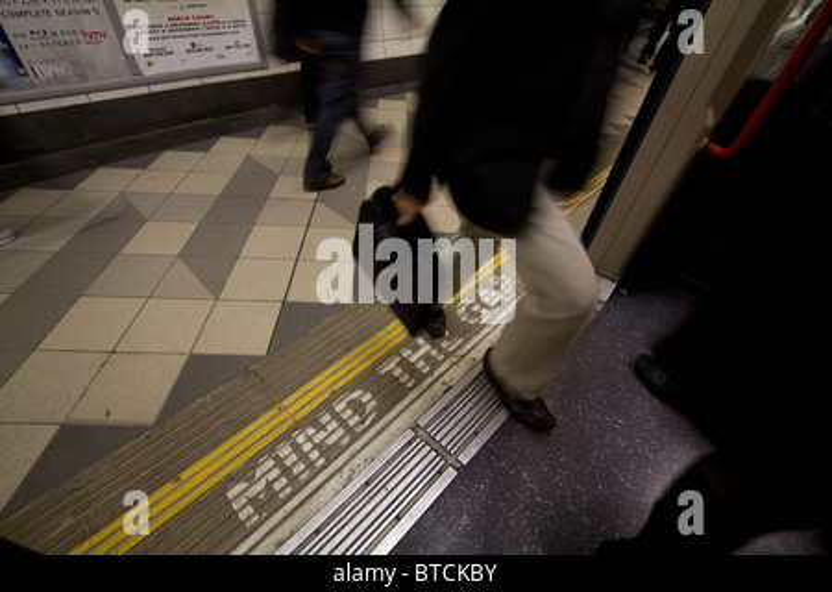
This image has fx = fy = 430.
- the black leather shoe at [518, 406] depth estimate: 125.8 centimeters.
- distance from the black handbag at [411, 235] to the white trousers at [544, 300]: 37.9 centimeters.
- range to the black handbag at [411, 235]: 113.5 centimeters.
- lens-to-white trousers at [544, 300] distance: 100.2 centimeters.
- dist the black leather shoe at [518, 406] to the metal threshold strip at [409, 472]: 36.6 centimeters.
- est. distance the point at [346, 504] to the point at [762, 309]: 103.1 centimeters.
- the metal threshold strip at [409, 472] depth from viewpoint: 115.8 centimeters.
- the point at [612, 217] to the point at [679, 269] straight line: 36.6 centimeters.
